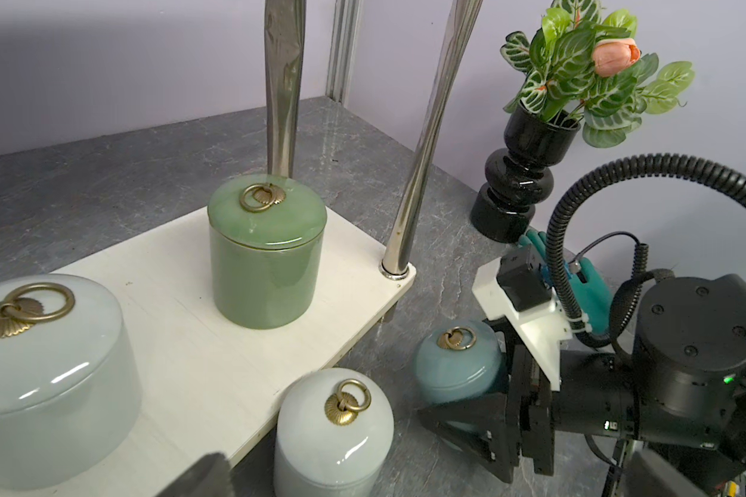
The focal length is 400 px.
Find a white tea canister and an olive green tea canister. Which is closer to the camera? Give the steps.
White tea canister: pixel (17, 367), depth ≈ 17.1 cm
Olive green tea canister: pixel (264, 211), depth ≈ 27.3 cm
Depths: 17.1 < 27.3
Answer: white tea canister
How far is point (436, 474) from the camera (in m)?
0.33
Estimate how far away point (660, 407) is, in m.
0.23
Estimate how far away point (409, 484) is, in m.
0.32
